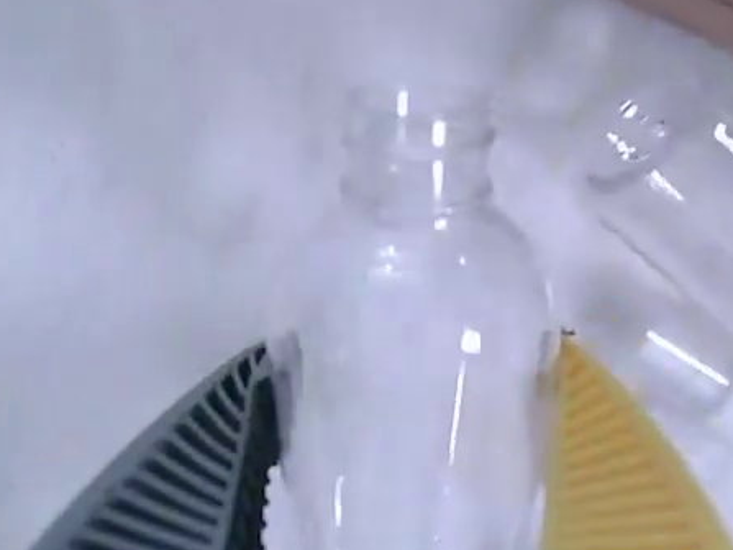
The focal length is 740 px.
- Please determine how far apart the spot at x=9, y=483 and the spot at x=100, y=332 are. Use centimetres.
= 4.9
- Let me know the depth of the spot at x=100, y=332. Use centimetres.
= 18.7
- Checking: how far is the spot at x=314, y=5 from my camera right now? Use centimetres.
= 16.8
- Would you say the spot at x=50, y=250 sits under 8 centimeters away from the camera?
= Nope.
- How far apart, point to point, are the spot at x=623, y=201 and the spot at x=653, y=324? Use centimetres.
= 3.3
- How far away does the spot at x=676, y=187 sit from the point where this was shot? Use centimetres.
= 18.0
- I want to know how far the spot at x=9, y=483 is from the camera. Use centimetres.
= 19.6
